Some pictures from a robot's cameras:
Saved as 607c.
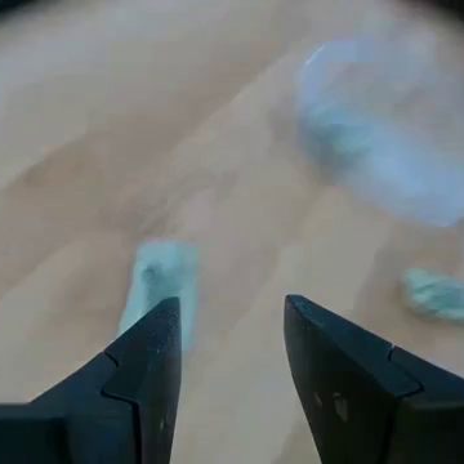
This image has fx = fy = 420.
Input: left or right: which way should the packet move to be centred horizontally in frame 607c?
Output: right
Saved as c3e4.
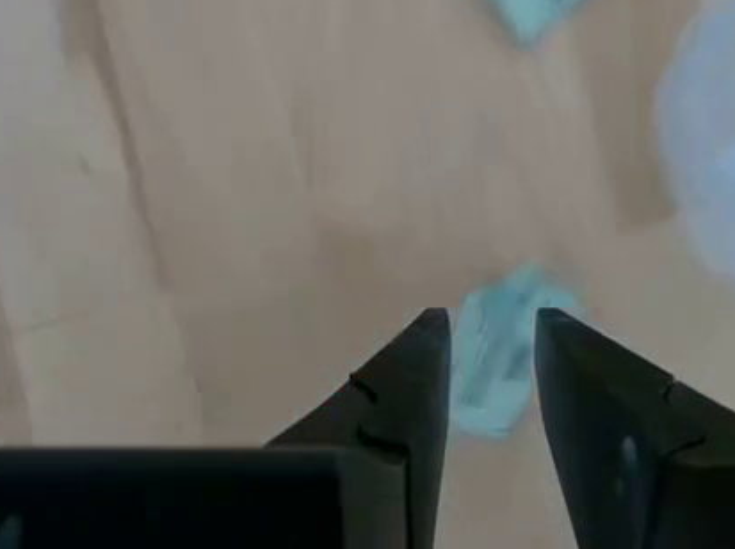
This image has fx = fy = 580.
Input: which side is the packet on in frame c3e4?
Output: right
